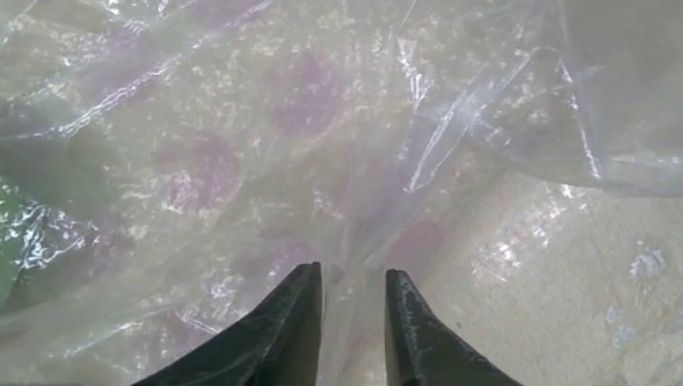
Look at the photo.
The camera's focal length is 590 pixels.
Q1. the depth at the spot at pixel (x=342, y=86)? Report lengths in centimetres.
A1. Seen from the camera, the spot at pixel (x=342, y=86) lies at a depth of 18.6 centimeters.

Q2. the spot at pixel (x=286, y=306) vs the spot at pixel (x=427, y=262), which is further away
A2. Of the spot at pixel (x=286, y=306) and the spot at pixel (x=427, y=262), the one with the larger depth is the spot at pixel (x=427, y=262).

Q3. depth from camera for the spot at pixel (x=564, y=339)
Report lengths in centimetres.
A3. In this image, the depth of the spot at pixel (x=564, y=339) is roughly 19.4 centimeters.

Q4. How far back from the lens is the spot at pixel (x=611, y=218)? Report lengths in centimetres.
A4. In this image, the depth of the spot at pixel (x=611, y=218) is roughly 19.2 centimeters.

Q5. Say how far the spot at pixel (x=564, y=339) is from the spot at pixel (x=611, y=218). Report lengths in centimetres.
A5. A straight line from the spot at pixel (x=564, y=339) to the spot at pixel (x=611, y=218) would be 4.4 centimeters long.

